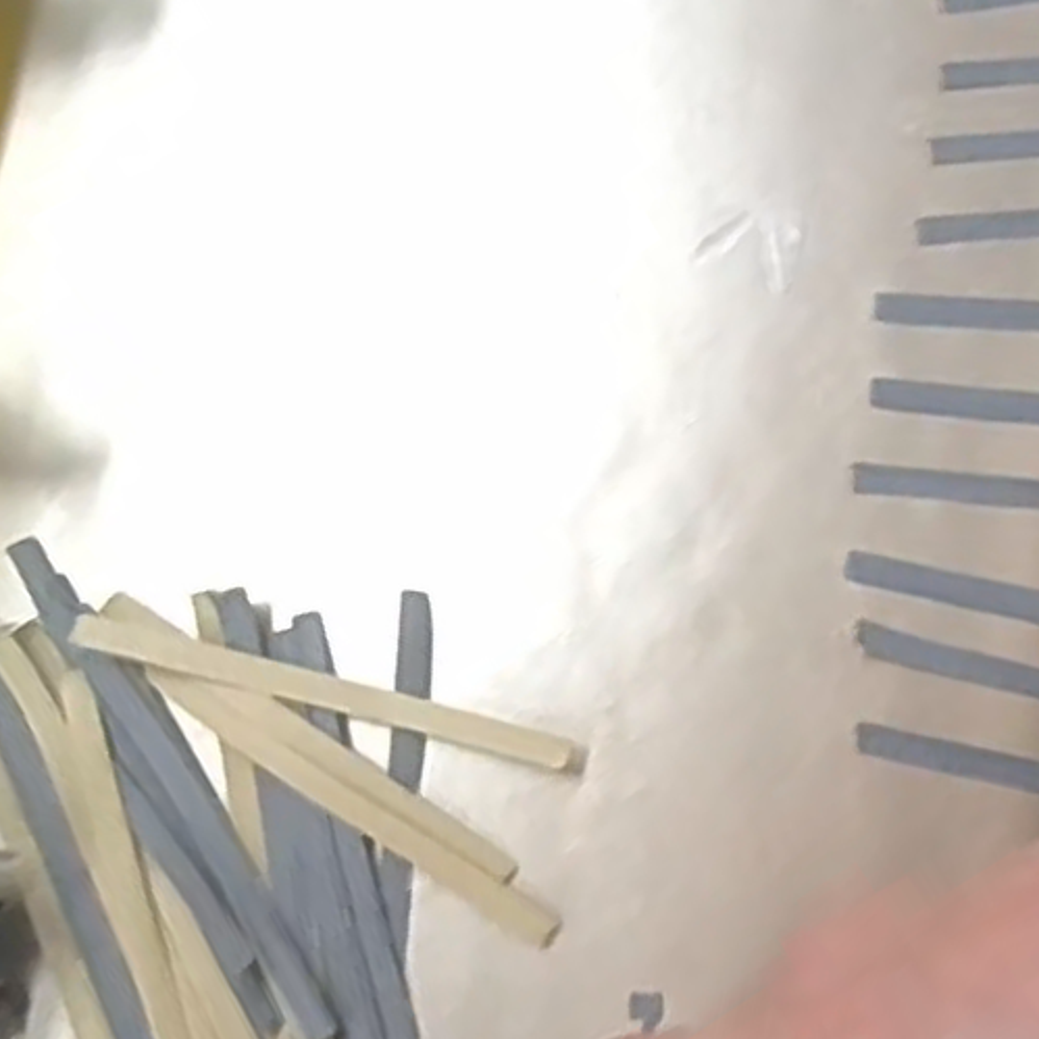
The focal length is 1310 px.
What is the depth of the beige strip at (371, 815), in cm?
34.5
